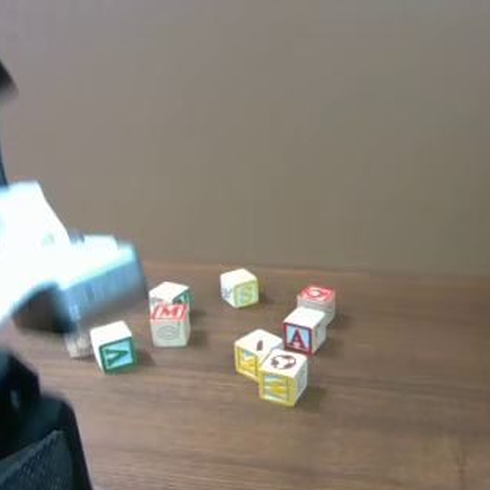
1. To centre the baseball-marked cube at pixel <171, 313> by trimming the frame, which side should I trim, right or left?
right
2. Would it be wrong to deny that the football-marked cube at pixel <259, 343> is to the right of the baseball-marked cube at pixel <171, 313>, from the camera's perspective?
yes
